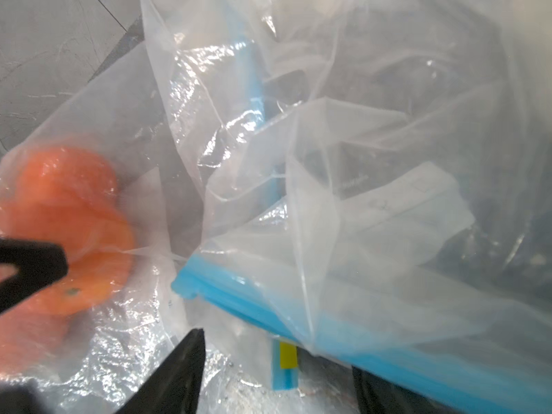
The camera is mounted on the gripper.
Q1. Distance of point [64, 56] from the lens?
A. 16.6 cm B. 53.6 cm C. 24.6 cm D. 36.3 cm
A1. D.

Q2. Is point [154, 392] in front of point [162, 322], as seen from the camera?
A. Yes B. No
A2. A.

Q3. Does the camera see point [429, 394] from a shorter distance than point [64, 326]?
A. Yes B. No
A3. A.

Q4. What's the camera depth reading for point [112, 255]?
A. 7.8 cm B. 16.4 cm
A4. B.

Q5. So how far away from us is point [47, 168] in this picture?
A. 17.1 cm B. 8.5 cm C. 2.1 cm D. 4.3 cm
A5. A.

